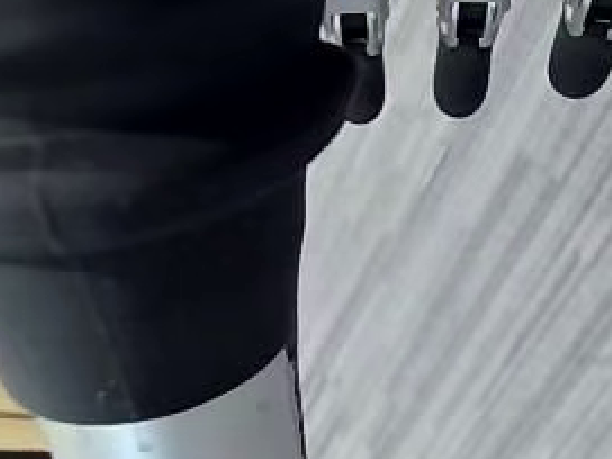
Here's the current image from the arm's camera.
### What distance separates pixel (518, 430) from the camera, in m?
0.868 metres

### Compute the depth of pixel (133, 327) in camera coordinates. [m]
0.078 metres

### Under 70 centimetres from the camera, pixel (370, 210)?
no

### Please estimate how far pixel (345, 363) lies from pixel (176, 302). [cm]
117.8 centimetres

